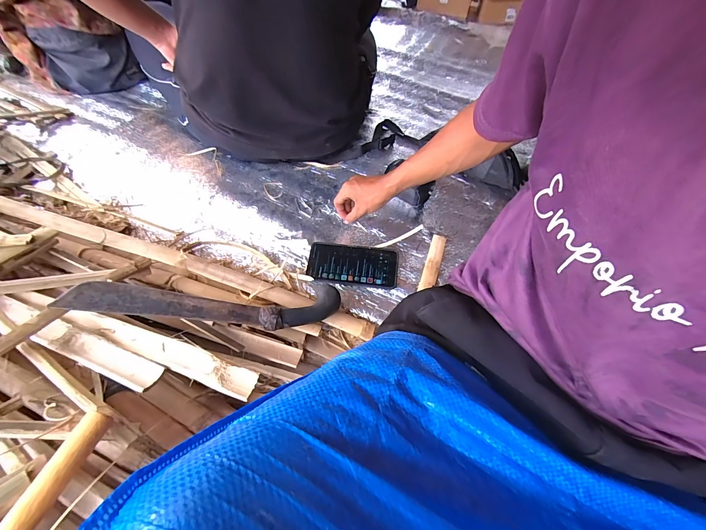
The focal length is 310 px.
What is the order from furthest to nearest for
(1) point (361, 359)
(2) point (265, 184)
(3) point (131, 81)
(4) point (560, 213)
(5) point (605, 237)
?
(3) point (131, 81)
(2) point (265, 184)
(1) point (361, 359)
(4) point (560, 213)
(5) point (605, 237)

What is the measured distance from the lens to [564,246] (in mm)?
229

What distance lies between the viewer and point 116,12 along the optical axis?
0.577 meters

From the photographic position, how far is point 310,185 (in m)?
0.723

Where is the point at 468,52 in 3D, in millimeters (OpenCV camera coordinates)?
(469, -863, 1239)

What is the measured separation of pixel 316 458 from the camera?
21.0cm

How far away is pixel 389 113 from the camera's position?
0.934 m

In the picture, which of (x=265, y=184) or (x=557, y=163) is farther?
(x=265, y=184)

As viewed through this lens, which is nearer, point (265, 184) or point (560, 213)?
point (560, 213)

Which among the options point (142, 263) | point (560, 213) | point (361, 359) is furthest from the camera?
point (142, 263)

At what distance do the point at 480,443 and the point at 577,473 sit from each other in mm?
81

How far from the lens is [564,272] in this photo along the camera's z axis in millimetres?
239

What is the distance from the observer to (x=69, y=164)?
71.9 cm

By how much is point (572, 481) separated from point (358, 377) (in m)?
0.196

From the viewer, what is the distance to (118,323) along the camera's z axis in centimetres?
40.0

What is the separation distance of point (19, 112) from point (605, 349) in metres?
1.219

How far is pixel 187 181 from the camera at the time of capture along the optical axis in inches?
27.55

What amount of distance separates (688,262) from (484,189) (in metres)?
0.607

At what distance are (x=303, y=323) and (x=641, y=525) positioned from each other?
0.410 metres

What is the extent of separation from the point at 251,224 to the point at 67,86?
0.762 meters

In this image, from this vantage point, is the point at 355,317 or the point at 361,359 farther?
the point at 355,317

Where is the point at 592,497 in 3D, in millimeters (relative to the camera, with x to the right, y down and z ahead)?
(201, 195, 255)

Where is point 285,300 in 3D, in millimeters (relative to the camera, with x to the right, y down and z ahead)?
(-115, 61, 523)
